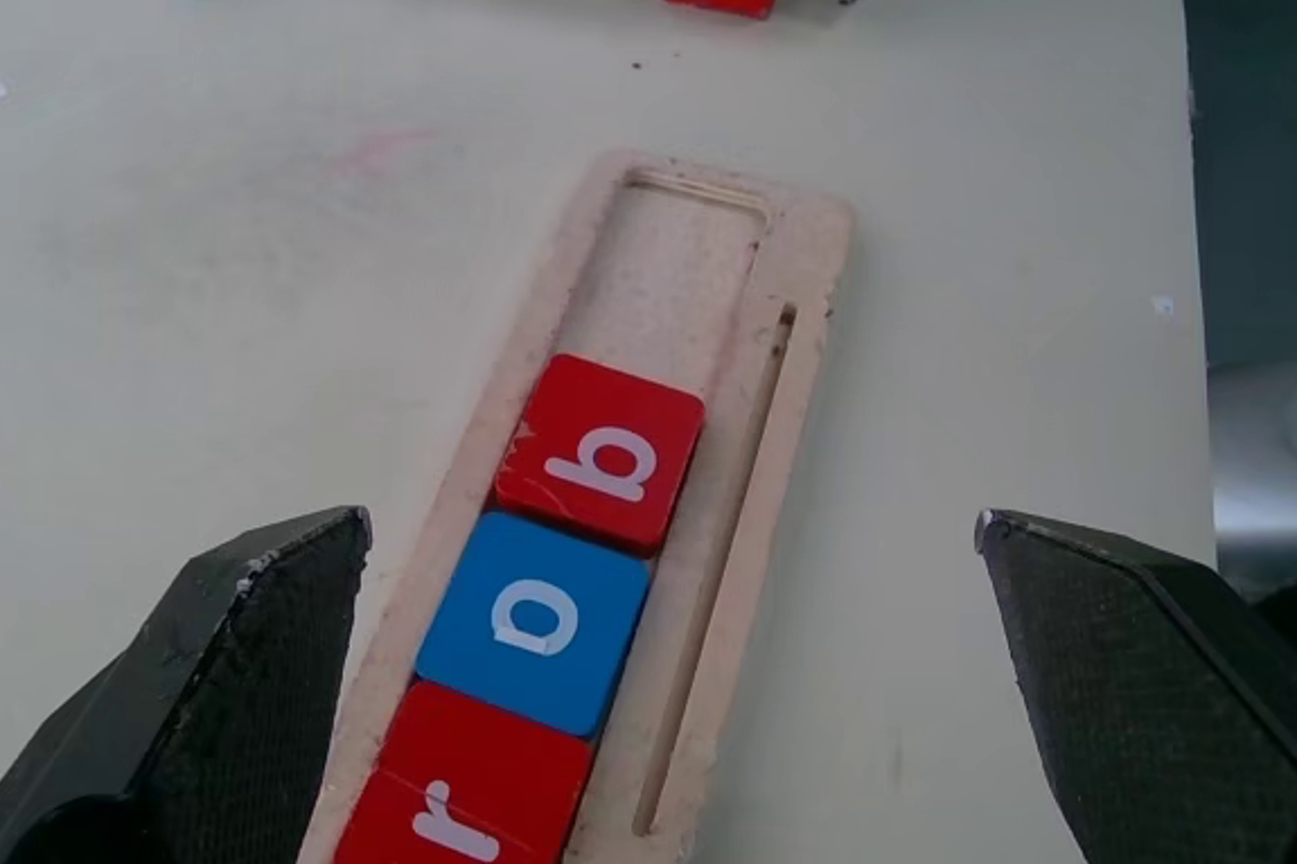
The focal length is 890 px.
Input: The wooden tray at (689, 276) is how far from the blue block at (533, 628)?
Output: 8.3 centimeters
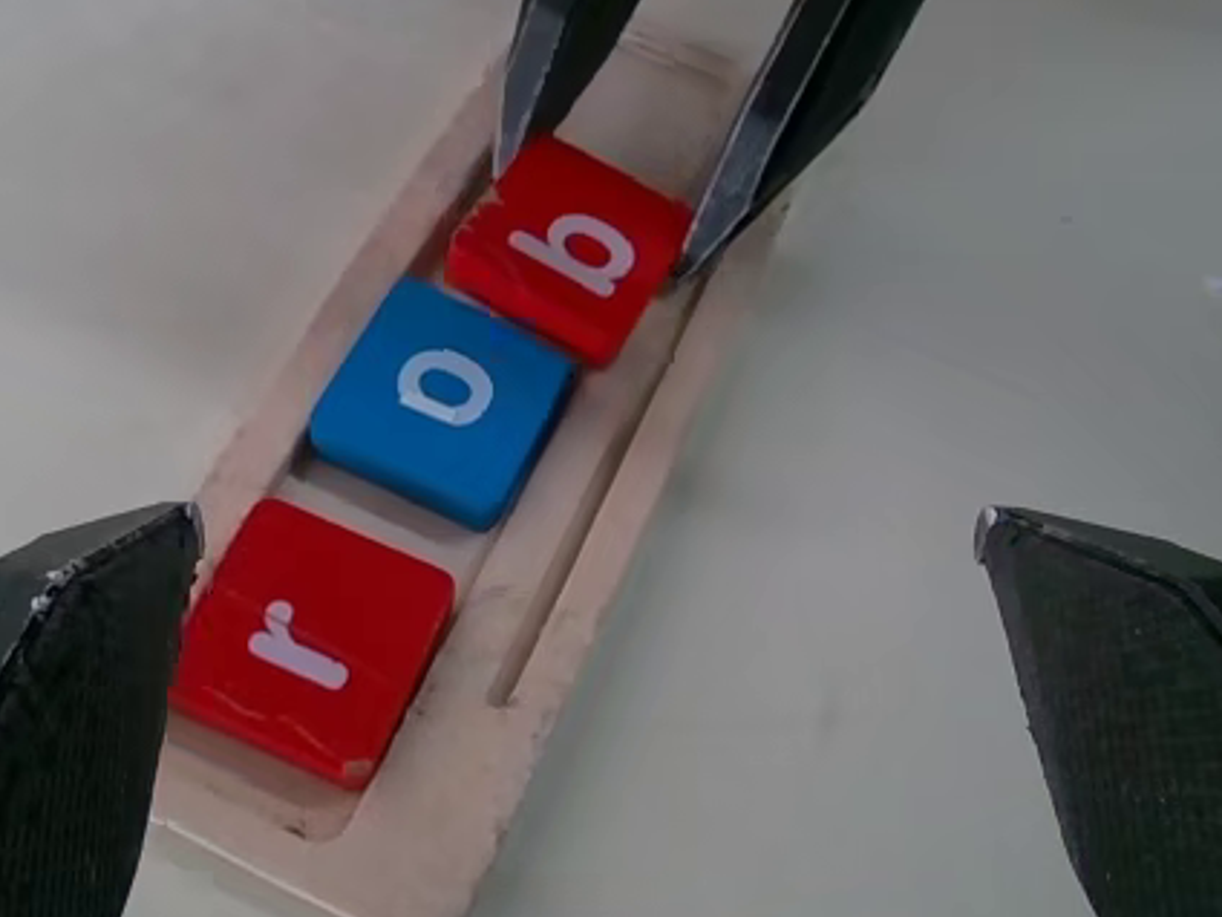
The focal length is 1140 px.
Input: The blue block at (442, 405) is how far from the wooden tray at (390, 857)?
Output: 6.3 centimeters
